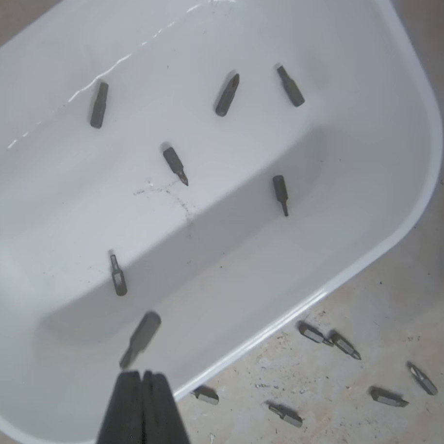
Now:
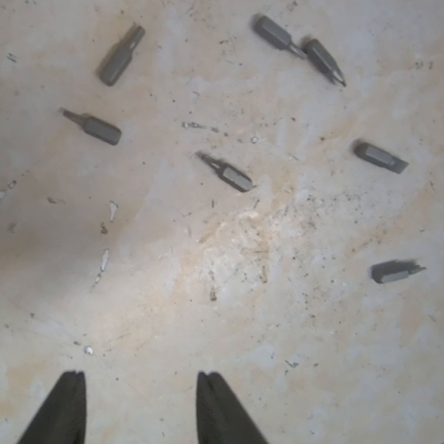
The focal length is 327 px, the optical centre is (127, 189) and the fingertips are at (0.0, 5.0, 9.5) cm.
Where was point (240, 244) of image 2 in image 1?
out of view
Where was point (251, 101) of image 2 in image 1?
[299, 369]
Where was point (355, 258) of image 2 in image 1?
out of view
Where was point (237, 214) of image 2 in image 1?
[293, 436]
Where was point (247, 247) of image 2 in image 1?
out of view
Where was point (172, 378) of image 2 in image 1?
out of view
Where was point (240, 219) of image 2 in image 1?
[295, 439]
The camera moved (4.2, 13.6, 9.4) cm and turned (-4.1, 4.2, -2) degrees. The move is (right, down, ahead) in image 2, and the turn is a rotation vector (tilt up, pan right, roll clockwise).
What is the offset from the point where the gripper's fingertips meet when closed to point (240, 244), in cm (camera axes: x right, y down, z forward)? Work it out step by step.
Same point in image 1: out of view, so can't triangulate
Depth by eye ≈ 15.1 cm
Right of the camera = (x - centre x) · depth / focal length = (240 - 127) · 15.1 / 327 = 5.2 cm
Down from the camera = (y - centre y) · depth / focal length = (244 - 189) · 15.1 / 327 = 2.5 cm
From the fingertips = (right, down, depth) - fingertips = (5.2, 2.5, 15.1) - (0.0, 5.0, 9.5) = (5.2, -2.5, 5.6) cm
If I closed now, would that point be between the fingertips? no
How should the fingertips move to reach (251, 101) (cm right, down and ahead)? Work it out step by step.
Same point in image 1: (299, 369)
Lens distortion: small, but non-square pixels can throw off triangulation
Depth by eye ≈ 14.0 cm
Right of the camera ≈ 5.3 cm
Down from the camera ≈ -3.6 cm
From the fingertips = (right, down, depth) - fingertips = (5.3, -3.6, 14.0) - (0.0, 5.0, 9.5) = (5.3, -8.6, 4.5) cm
If I closed now, would that point be between the fingertips? no
